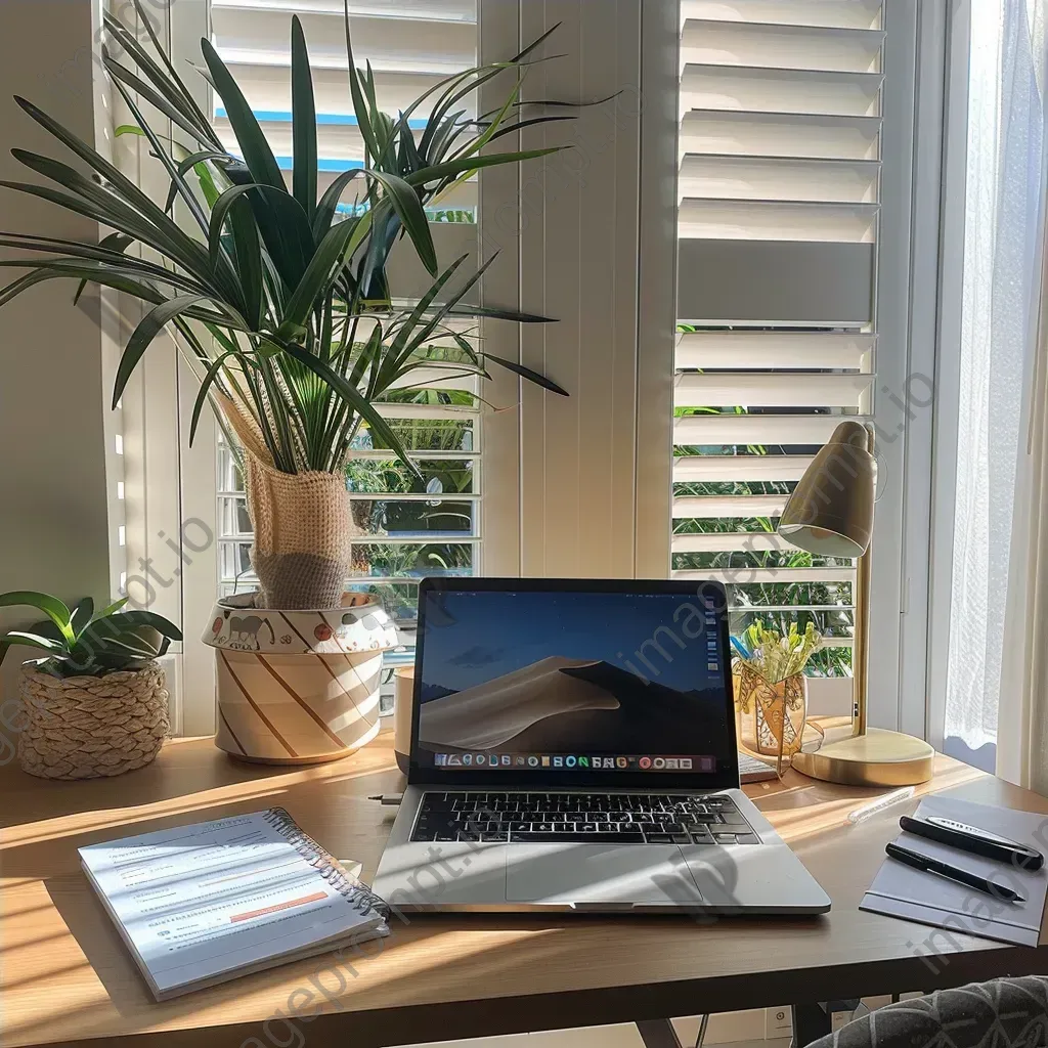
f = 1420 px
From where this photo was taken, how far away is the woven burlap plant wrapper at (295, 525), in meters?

1.187 meters

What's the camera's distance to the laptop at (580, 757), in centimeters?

111.2 centimeters

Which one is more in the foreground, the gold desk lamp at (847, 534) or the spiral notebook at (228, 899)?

The spiral notebook

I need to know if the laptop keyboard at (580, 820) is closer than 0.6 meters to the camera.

No

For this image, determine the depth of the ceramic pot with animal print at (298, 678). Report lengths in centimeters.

116.9 centimeters

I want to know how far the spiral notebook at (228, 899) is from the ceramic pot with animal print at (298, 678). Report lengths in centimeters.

26.9 centimeters

